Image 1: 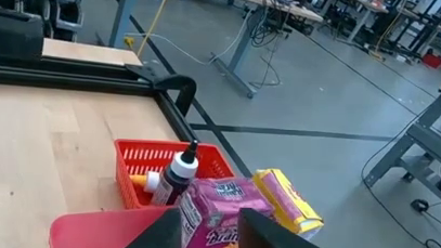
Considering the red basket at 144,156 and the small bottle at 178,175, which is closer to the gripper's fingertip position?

the small bottle

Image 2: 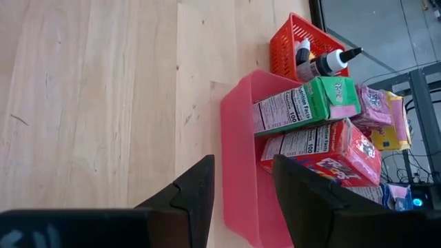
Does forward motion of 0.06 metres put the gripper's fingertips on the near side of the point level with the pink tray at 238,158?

yes

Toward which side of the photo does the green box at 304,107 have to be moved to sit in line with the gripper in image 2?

left

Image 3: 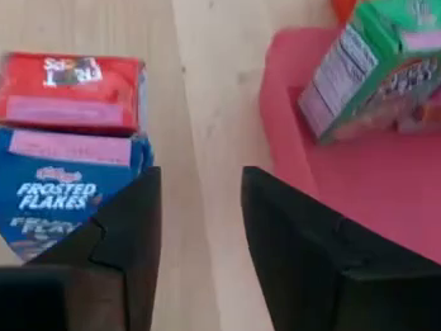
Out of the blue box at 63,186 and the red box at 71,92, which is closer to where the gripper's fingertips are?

the blue box

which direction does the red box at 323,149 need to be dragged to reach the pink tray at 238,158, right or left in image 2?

left

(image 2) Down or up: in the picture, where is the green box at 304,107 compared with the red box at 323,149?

up

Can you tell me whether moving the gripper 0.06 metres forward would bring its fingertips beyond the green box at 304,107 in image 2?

no

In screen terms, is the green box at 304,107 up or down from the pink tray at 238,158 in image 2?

up

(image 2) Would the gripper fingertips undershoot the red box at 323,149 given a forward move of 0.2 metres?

no

